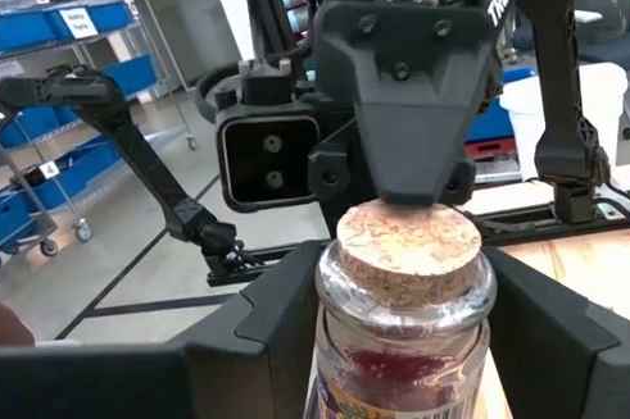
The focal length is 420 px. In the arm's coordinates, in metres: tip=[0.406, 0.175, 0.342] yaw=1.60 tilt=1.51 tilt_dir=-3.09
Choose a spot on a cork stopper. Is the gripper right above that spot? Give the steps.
Cork stopper: pixel (408, 246)
Going straight down, the gripper lands at: (402, 261)
Gap right in the picture ≈ 0.004 m
Gap up in the picture ≈ -0.019 m, ignoring height (the point only appears above the landing spot because of the viewpoint)
Picture right, in the arm's axes = (cos(yaw), sin(yaw)) = (cos(1.60), sin(1.60)) = (-0.029, 1.000)
Picture up, in the arm's axes = (-sin(yaw), cos(yaw)) = (-1.000, -0.029)
Move = gap right · picture right + gap up · picture up = 0.004 · (-0.029, 1.000) + (-0.019) · (-1.000, -0.029) = (0.019, 0.005) m
New position = tip + move = (0.406, 0.175) + (0.019, 0.005) = (0.425, 0.180) m
Length of the move = √(0.019² + 0.005²) = 0.01965 m
Lined up (within 0.02 m)? 0.01965 < 0.02, so yes
